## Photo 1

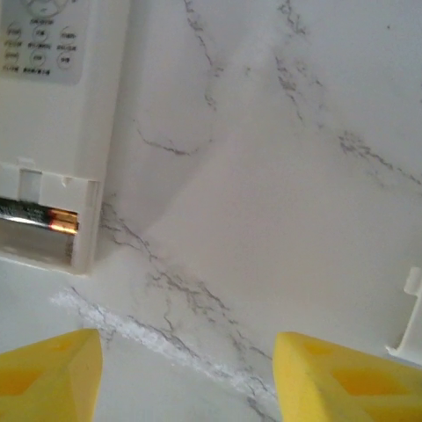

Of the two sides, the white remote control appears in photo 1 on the left.
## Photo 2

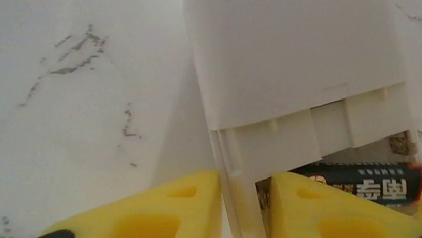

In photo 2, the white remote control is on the right.
